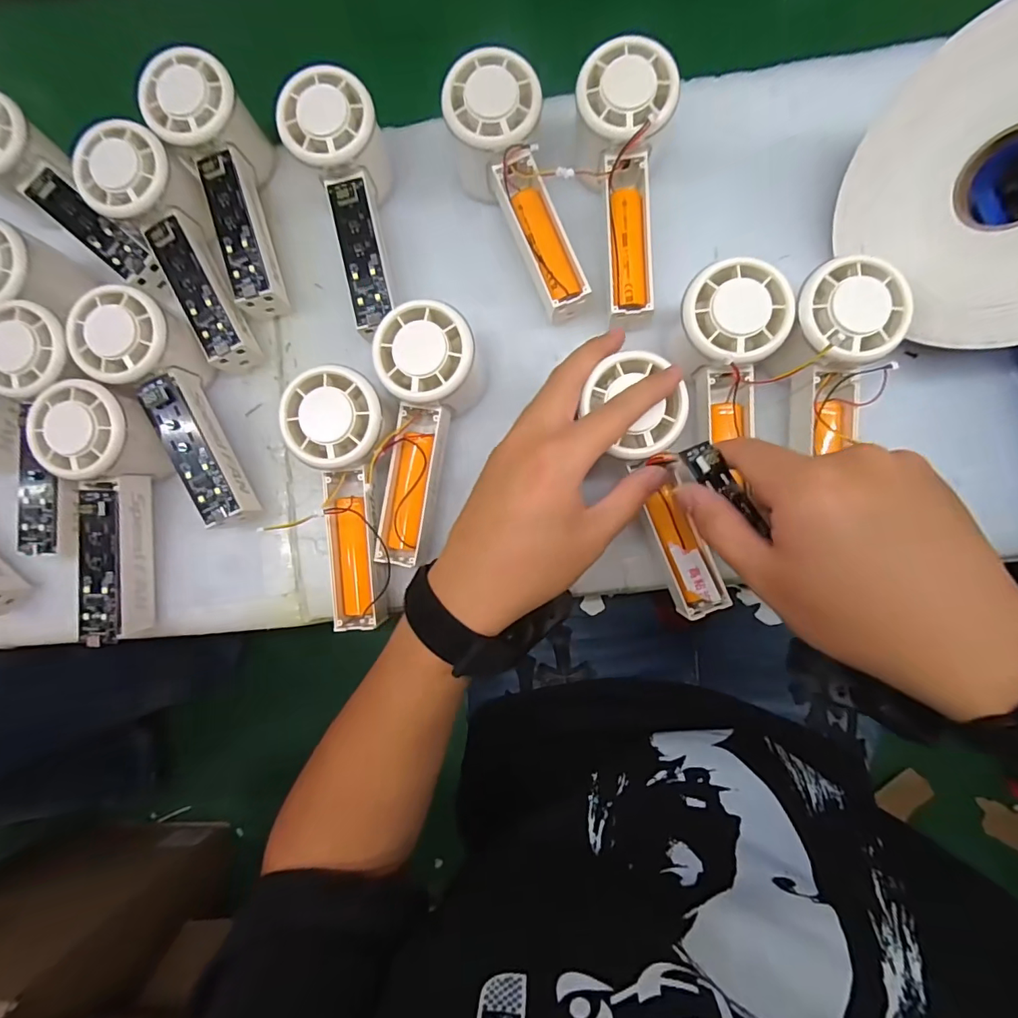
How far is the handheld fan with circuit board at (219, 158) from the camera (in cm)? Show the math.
Endpoints: (157, 54), (288, 312)
Actual size ≈ 18.9 cm
Apparent size = √((288 − 157)² + (312 − 54)²) = 289 px
Focal length ≈ 490 px
Distance = focal length × actual size ÷ apparent size = 490 × 18.9 ÷ 289 = 32.0 cm
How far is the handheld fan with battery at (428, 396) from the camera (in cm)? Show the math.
Endpoints: (409, 301), (414, 565)
Actual size ≈ 16.6 cm
Apparent size = √((414 − 409)² + (565 − 301)²) = 264 px
Distance = focal length × actual size ÷ apparent size = 490 × 16.6 ÷ 264 = 30.8 cm
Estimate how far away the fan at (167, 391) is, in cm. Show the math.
Endpoints: (85, 294), (260, 511)
Actual size ≈ 17.6 cm
Apparent size = √((260 − 85)² + (511 − 294)²) = 279 px
Distance = focal length × actual size ÷ apparent size = 490 × 17.6 ÷ 279 = 30.9 cm
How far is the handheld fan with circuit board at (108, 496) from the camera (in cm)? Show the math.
Endpoints: (76, 379), (147, 634)
Actual size ≈ 16.3 cm
Apparent size = √((147 − 76)² + (634 − 379)²) = 265 px
Distance = focal length × actual size ÷ apparent size = 490 × 16.3 ÷ 265 = 30.1 cm
